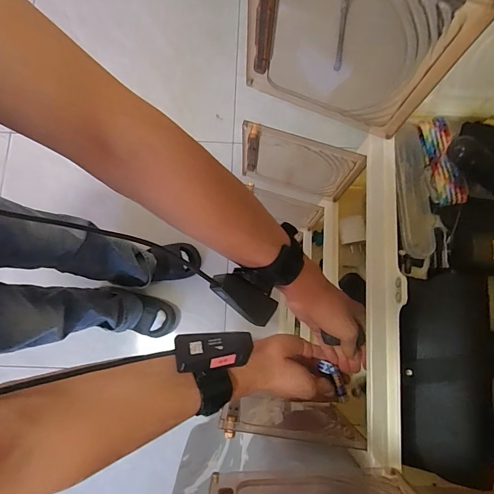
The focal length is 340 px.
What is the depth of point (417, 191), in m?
0.329
